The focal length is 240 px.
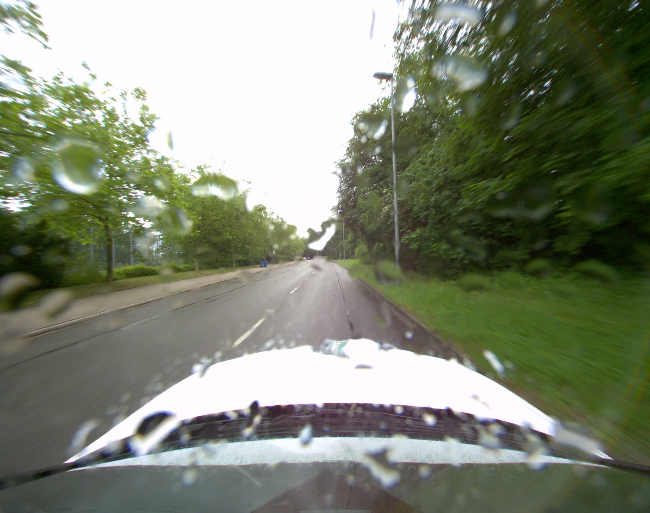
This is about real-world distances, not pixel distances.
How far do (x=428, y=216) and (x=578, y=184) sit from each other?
5.42 meters

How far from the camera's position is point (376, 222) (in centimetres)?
1224

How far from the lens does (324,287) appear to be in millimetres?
11747

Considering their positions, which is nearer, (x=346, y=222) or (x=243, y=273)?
(x=346, y=222)

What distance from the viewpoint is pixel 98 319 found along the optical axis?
678cm

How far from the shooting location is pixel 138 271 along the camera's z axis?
791 inches

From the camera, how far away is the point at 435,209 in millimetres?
9713

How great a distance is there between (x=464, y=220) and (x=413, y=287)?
340 cm

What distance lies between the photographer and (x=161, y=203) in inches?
499

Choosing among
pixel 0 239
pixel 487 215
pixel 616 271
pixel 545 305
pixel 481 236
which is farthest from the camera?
pixel 0 239

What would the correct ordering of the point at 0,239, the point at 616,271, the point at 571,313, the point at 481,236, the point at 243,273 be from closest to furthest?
the point at 571,313 → the point at 616,271 → the point at 481,236 → the point at 0,239 → the point at 243,273

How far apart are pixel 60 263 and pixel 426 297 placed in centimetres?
1812

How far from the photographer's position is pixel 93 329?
5.62 m

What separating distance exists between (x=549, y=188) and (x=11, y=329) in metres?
12.1

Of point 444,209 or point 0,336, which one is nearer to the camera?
point 0,336

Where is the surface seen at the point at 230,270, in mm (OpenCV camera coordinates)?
(-12034, 1828, 29656)

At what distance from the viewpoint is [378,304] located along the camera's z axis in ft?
24.4

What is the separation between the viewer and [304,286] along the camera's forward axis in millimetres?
12081

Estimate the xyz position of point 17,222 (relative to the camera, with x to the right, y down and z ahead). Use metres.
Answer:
(-12.37, -1.27, 9.63)

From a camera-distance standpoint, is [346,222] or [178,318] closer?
[178,318]

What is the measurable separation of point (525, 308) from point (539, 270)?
9.79ft

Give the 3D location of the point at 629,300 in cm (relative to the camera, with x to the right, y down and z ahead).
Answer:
(506, 75, 410)

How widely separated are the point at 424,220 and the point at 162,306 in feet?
36.9
